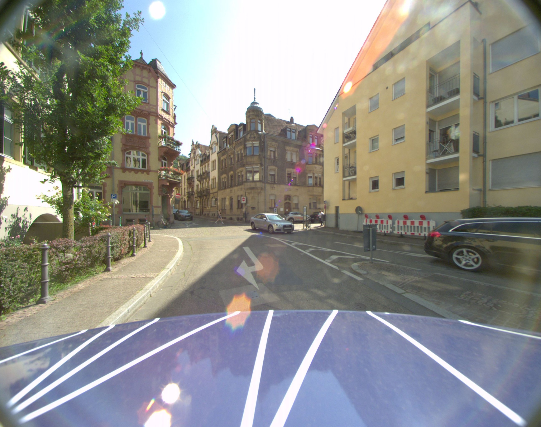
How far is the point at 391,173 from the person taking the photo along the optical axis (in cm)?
1185

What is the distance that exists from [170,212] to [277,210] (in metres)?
13.4

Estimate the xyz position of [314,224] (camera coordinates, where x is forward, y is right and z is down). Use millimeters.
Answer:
(23674, 5361, 1076)

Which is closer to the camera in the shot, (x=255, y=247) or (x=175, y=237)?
(x=255, y=247)

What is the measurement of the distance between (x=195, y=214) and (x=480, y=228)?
46090mm

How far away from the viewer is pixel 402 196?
37.1ft

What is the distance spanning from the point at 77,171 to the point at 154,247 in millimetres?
3737

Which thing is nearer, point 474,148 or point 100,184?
point 100,184

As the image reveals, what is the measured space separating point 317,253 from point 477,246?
14.5 ft

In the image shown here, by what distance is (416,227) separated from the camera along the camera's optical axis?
10.4 metres

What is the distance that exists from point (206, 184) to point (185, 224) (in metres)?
19.5

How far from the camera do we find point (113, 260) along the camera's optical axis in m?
5.12

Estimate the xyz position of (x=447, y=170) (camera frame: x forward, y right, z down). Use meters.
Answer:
(10.49, 9.70, -2.51)

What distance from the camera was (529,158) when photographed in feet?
26.5

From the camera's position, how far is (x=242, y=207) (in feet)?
91.1

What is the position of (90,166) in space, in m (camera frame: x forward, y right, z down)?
(6.16, -5.86, -1.59)

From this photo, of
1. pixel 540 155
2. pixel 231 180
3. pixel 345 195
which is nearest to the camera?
pixel 540 155

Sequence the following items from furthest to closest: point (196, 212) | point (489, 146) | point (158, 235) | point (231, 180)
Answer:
1. point (196, 212)
2. point (231, 180)
3. point (158, 235)
4. point (489, 146)

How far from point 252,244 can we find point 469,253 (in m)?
8.00

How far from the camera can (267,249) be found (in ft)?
28.3

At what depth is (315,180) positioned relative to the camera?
29.5 metres

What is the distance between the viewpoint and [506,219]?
23.8 ft
